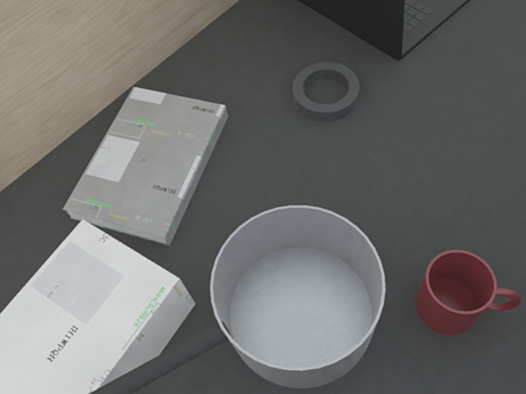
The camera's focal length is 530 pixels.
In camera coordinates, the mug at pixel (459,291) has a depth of 69.5 cm.
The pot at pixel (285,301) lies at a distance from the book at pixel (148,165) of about 30.1 cm.
